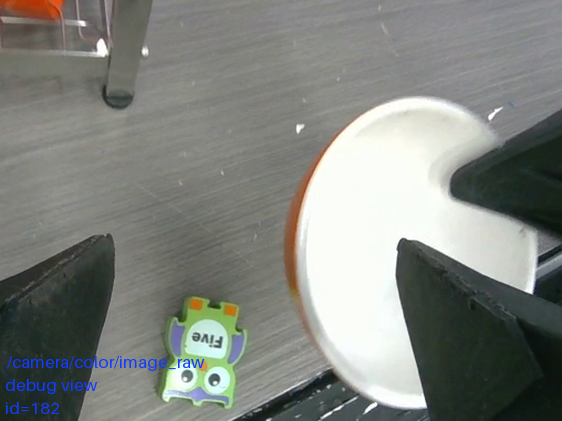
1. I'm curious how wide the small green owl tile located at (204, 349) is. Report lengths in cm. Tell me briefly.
Around 5.2 cm across.
